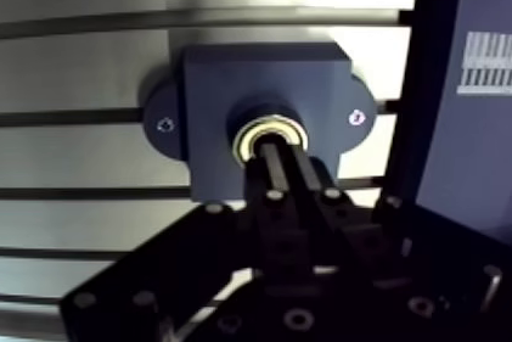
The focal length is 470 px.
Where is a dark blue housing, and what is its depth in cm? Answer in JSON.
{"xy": [211, 85], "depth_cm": 20.4}
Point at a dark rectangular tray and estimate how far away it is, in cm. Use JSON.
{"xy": [490, 177], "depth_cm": 25.5}
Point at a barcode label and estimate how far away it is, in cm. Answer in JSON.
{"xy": [499, 65], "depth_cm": 21.8}
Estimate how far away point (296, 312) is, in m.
0.08
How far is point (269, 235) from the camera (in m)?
0.11
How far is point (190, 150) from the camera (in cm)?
21.9
